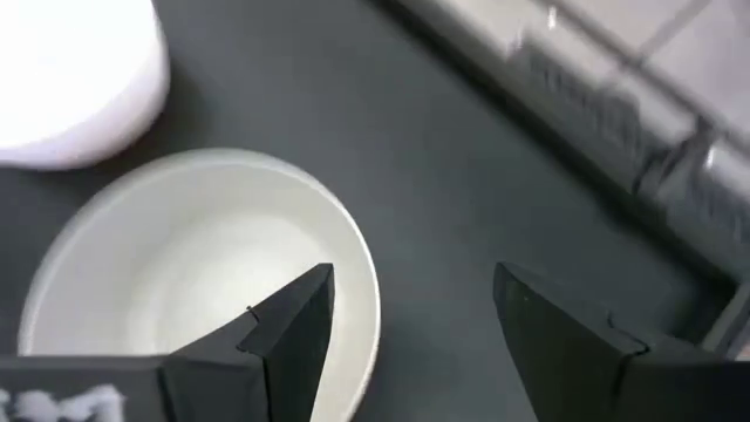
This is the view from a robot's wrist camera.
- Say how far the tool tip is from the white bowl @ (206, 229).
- 16.7 cm
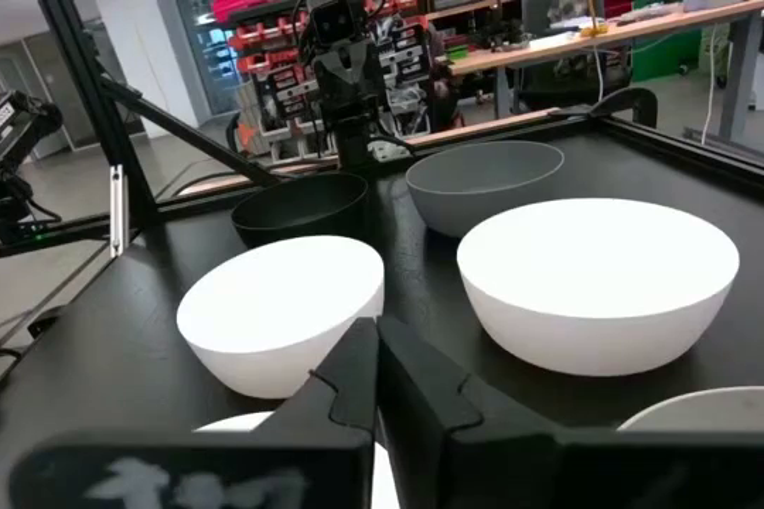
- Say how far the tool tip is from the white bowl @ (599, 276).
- 30.2 cm
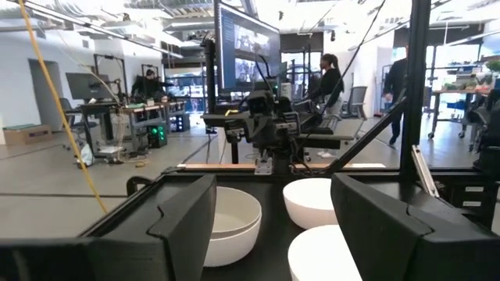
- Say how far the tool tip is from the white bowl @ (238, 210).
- 40.2 cm
